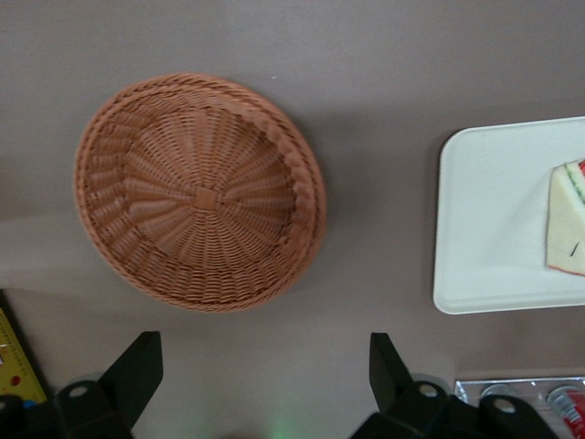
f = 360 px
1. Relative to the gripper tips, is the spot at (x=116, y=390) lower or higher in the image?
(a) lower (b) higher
(a) lower
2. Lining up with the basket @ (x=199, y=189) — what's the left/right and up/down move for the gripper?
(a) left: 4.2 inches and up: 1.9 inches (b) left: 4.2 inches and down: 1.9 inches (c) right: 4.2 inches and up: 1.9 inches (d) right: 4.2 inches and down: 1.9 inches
(a) left: 4.2 inches and up: 1.9 inches
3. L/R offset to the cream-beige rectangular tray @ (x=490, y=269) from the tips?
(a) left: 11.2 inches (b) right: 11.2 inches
(b) right: 11.2 inches
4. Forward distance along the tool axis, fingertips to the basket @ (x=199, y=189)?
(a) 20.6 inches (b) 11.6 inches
(b) 11.6 inches
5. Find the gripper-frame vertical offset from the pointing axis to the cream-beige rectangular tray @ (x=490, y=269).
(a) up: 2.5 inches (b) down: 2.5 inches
(b) down: 2.5 inches
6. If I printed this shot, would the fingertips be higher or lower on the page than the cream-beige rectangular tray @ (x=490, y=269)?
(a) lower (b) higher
(a) lower
